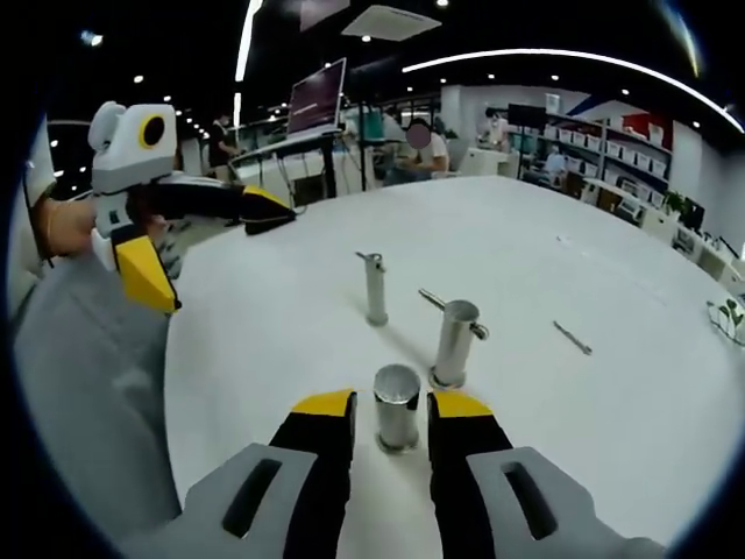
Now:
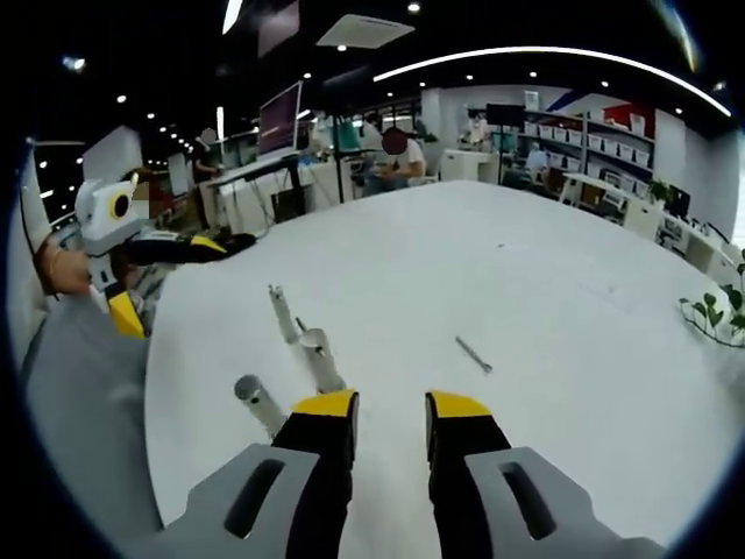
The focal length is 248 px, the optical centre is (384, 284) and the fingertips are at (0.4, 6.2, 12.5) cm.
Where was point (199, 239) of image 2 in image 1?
[253, 189]
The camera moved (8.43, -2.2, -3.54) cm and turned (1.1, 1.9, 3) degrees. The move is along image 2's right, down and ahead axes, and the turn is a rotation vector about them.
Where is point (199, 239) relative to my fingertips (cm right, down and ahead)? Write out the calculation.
In image 1: (253, 189)
Lens distortion: too large to triangulate
Estimated depth: about 22.2 cm
Right of the camera: about -21.1 cm
Down from the camera: about -5.2 cm
From the fingertips = (right, down, depth) - fingertips = (-21.1, -5.2, 22.2) - (0.4, 6.2, 12.5) = (-21.5, -11.4, 9.7) cm
Between the fingers? no
